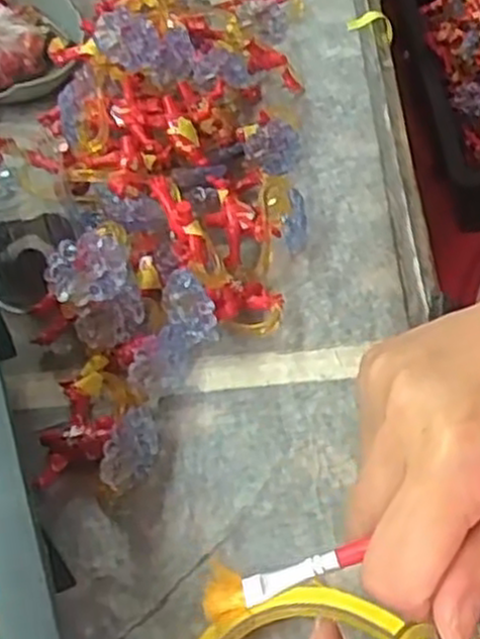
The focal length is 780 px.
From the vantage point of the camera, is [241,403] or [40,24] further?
[40,24]

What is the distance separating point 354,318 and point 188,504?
0.122 metres

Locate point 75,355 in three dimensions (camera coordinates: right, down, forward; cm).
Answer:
(-8.3, 1.8, 40.3)

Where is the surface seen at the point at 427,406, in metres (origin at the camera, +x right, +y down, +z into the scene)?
(0.051, 0.024, 0.212)

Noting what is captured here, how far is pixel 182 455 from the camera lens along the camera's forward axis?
14.11 inches

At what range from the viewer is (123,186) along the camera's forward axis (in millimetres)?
401

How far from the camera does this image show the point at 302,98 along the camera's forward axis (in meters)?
0.498

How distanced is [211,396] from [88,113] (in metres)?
0.172

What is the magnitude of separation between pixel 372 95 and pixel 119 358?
250 millimetres

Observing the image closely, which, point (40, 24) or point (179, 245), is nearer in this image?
point (179, 245)

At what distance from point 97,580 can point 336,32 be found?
1.286 feet

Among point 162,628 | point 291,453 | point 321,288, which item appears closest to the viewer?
point 162,628

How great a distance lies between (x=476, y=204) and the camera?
2.366ft

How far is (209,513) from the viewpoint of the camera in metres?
0.341

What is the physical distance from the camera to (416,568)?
202mm

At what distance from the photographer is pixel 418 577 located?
20.2cm

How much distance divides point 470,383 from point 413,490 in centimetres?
3.4

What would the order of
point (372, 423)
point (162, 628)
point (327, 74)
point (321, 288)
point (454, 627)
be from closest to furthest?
1. point (454, 627)
2. point (372, 423)
3. point (162, 628)
4. point (321, 288)
5. point (327, 74)

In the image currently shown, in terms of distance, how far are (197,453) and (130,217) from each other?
124 mm

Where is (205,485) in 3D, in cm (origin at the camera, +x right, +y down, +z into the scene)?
(-1.5, 7.2, 34.9)

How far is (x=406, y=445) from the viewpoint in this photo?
216 millimetres

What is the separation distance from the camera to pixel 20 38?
51.9 cm

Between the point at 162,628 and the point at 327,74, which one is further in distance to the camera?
the point at 327,74
